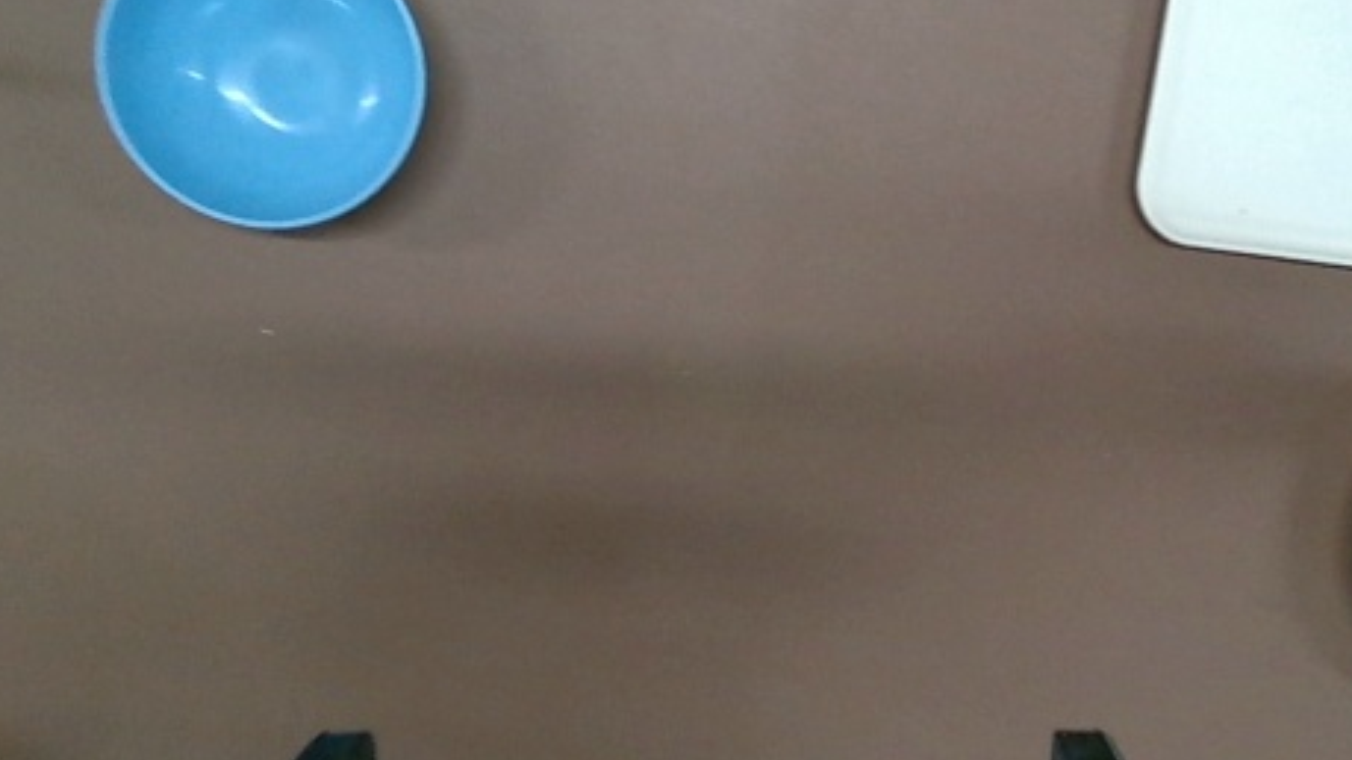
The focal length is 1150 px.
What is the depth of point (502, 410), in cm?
58.0
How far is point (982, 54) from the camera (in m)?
0.584
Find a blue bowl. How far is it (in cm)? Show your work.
Position in the image: (260, 63)
Endpoints: (98, 69), (422, 69)
Size in pixels = 422 − 98 = 324 px
Physical size ≈ 13.5 cm
Distance from the camera = focal length × physical size / size in pixels = 1150 × 13.5 / 324 = 47.9 cm
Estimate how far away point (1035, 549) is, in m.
0.632
